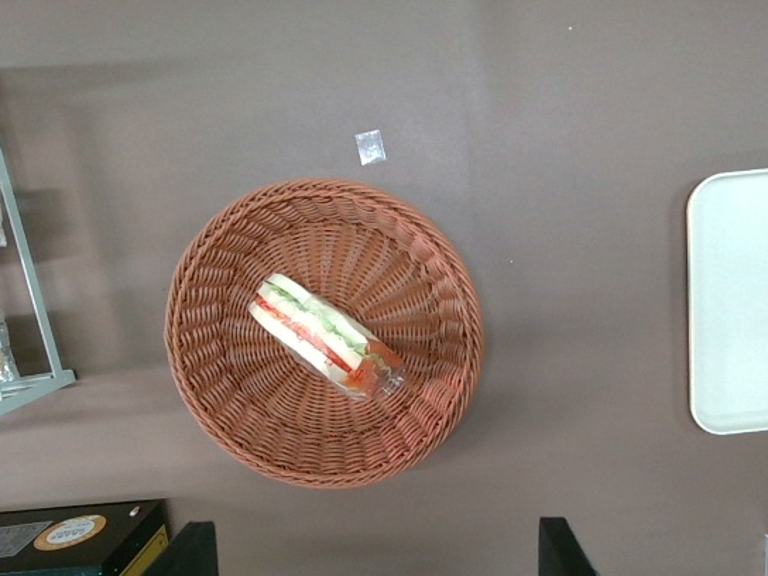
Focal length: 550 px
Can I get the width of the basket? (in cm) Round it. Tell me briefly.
It's about 30 cm across.
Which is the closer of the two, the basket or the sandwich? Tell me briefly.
The sandwich is nearer.
